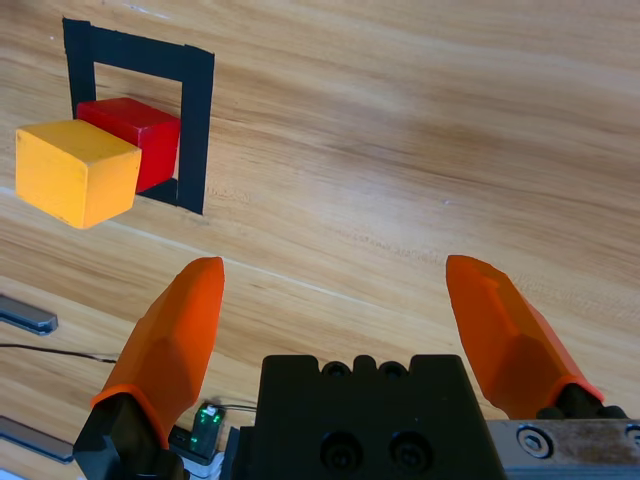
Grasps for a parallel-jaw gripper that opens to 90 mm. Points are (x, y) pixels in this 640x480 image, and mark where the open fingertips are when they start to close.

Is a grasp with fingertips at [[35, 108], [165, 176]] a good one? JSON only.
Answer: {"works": true}

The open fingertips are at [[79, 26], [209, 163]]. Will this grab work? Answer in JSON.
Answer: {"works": false, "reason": "misses"}

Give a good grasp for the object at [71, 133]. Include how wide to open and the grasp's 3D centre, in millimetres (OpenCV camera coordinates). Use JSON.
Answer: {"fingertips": [[46, 92], [141, 233]], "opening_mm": 86, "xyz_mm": [-123, -45, 215]}

